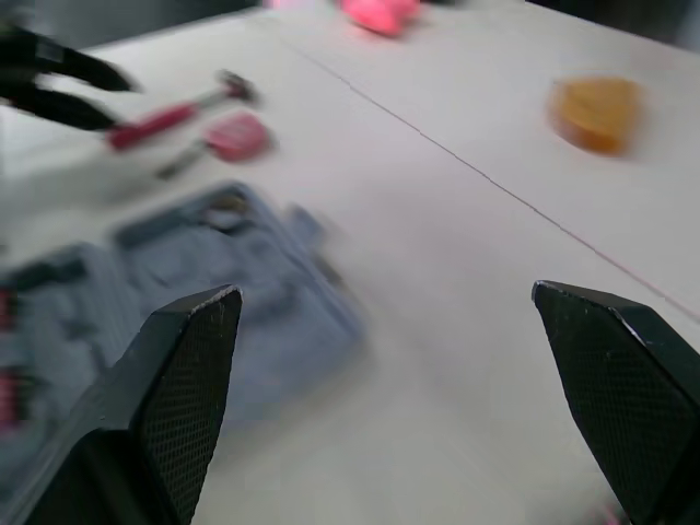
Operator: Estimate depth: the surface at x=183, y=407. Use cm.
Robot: Depth: 6.7 centimetres.
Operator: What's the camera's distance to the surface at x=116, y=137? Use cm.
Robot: 44.6 centimetres.
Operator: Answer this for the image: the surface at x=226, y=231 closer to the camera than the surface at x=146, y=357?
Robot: no
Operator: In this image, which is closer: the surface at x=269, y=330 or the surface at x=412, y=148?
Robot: The surface at x=269, y=330 is closer to the camera.
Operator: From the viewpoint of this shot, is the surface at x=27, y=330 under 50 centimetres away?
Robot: yes
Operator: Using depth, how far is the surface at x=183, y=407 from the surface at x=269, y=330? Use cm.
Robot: It's about 21.2 centimetres.
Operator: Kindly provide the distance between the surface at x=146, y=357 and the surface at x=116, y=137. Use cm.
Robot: Roughly 46.1 centimetres in a straight line.
